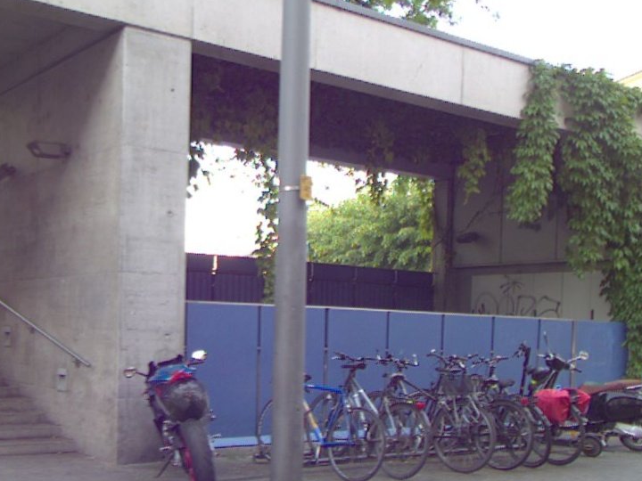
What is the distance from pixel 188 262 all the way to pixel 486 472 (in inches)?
256

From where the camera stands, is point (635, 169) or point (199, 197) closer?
point (199, 197)

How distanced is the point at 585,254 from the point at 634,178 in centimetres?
144

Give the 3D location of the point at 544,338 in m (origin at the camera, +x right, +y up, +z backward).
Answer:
(3.13, -1.38, -13.38)

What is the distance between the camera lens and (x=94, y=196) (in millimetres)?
8741

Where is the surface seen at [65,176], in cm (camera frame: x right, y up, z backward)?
(-275, 68, -926)

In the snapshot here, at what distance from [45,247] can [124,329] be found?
180 centimetres

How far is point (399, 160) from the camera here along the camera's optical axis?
16.8m

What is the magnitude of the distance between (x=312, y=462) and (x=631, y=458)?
3.89 m

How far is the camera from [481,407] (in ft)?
29.6

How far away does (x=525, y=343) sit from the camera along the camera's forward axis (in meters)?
13.0

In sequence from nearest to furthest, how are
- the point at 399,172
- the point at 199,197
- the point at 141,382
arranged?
the point at 141,382 → the point at 199,197 → the point at 399,172

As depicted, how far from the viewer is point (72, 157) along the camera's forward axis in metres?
9.23

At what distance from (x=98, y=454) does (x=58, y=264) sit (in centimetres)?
214

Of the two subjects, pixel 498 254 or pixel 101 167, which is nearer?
pixel 101 167

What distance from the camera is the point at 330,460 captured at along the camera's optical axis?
27.3ft

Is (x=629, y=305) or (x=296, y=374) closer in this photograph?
(x=296, y=374)

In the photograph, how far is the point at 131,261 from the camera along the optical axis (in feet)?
28.1

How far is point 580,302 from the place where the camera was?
614 inches

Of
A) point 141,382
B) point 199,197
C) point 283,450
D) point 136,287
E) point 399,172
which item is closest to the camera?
point 283,450

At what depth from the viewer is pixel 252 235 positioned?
11.3 m

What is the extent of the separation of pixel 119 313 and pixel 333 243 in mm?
30649

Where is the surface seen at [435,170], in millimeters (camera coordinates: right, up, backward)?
(2062, 1243, -17525)
